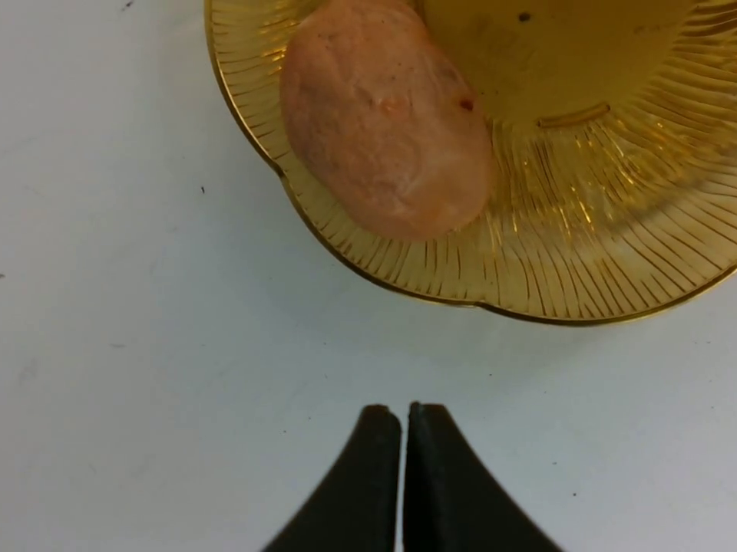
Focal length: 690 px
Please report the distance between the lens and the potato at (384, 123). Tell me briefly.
221 mm, roughly.
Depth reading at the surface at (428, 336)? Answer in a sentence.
It's about 302 mm away.
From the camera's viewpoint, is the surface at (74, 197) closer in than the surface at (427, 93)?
no
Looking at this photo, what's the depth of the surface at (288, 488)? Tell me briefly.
Estimated at 330 mm.
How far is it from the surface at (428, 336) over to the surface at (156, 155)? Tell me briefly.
Somewhere around 146 mm.
